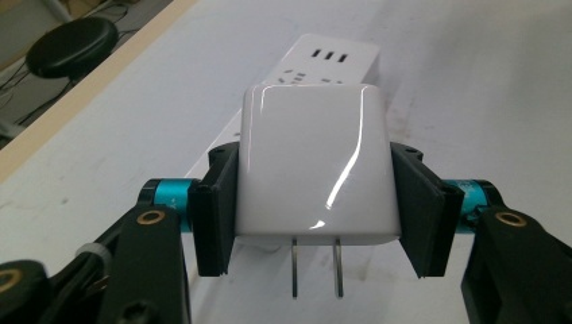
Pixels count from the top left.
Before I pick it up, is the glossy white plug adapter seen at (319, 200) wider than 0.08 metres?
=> No.
